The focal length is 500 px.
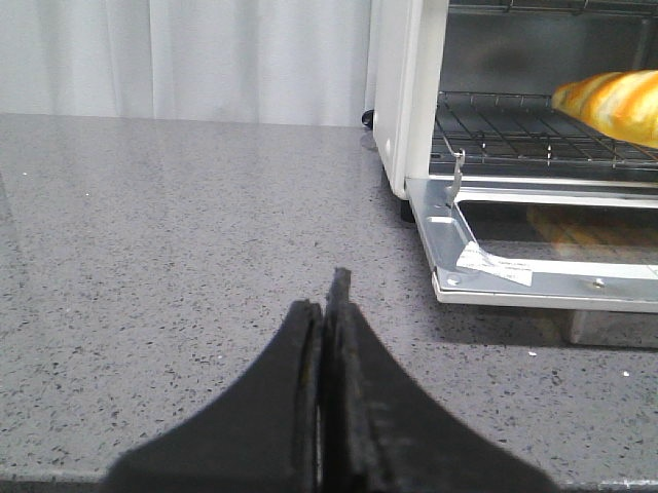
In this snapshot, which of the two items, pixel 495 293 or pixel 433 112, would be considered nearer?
pixel 495 293

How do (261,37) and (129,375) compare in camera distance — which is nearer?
(129,375)

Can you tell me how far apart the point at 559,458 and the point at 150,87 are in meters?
0.69

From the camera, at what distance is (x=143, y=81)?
0.72 meters

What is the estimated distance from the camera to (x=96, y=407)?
8.63 inches

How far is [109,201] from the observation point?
1.464 ft

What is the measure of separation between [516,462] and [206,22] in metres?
0.72

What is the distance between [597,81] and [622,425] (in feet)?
0.88

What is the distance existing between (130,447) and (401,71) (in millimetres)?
295

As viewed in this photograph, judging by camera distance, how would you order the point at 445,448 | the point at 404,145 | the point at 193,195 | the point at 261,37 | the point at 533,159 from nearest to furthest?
the point at 445,448 < the point at 404,145 < the point at 533,159 < the point at 193,195 < the point at 261,37

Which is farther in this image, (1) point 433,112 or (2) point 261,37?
(2) point 261,37

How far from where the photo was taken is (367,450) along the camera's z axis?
0.06 meters

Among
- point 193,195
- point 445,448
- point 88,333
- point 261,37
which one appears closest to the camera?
point 445,448

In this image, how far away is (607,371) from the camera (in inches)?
9.93

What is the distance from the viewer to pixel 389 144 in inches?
16.60

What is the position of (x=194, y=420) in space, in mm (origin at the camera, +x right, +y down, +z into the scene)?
(-18, 26, 68)

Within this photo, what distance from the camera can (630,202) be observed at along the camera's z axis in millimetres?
364

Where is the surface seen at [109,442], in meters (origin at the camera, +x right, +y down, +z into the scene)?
(-0.088, 0.087, 0.202)

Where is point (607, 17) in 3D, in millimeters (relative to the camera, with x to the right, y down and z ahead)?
(299, -222, 548)

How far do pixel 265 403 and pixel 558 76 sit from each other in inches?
23.68

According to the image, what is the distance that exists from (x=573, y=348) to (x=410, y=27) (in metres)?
0.23

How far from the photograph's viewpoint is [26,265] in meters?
0.33

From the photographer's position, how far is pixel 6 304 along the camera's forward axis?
0.955 ft
